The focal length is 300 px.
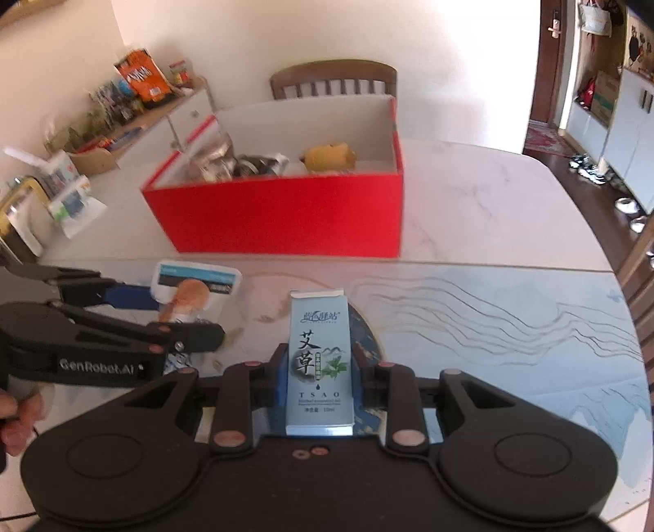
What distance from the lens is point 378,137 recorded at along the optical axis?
16.15 inches

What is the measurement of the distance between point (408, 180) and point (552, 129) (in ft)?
9.637

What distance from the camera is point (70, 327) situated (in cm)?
9.6

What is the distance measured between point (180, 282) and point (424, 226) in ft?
0.900

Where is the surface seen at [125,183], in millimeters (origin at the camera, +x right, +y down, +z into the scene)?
(-442, -216, 562)

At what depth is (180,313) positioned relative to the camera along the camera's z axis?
0.195m

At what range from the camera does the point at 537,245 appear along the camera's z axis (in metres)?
0.305

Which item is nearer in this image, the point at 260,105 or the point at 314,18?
the point at 260,105

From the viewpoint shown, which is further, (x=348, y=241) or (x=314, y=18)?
(x=314, y=18)

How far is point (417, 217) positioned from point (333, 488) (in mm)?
353

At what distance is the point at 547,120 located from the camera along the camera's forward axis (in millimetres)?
2055

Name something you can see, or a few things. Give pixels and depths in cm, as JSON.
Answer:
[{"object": "stiff pale-blue cardboard carton", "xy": [319, 360], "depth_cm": 12.5}]

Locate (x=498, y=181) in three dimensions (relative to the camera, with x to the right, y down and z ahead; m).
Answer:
(0.270, -0.149, 0.389)

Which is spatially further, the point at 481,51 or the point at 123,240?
the point at 481,51

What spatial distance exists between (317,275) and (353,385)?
214 millimetres

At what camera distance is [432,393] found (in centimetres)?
8.6

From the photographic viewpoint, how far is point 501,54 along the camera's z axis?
71.6cm

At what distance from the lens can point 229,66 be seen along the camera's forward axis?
0.933m
